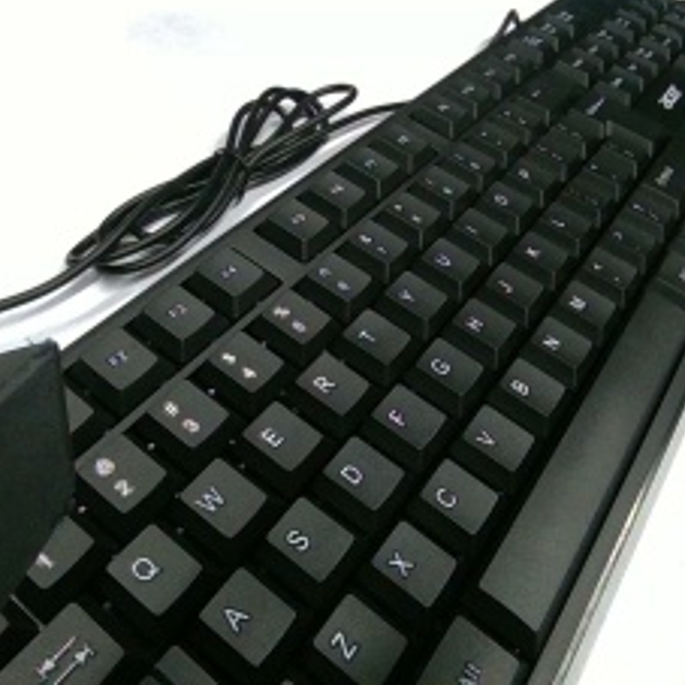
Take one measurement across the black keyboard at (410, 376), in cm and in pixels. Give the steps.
Actual span ≈ 13.1 cm
Edges: (171, 272), (647, 479)
Span in the image = √((647 − 171)² + (479 − 272)²) = 519 px
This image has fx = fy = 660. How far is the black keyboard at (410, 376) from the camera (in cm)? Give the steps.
Distance from the camera = focal length × actual span / span in the image = 660 × 13.1 / 519 = 16.7 cm
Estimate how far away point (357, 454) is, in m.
0.14
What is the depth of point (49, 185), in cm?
21.9
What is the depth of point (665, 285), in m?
0.20
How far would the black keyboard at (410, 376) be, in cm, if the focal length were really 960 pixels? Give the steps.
Distance from the camera = focal length × actual span / span in the image = 960 × 13.1 / 519 = 24.2 cm
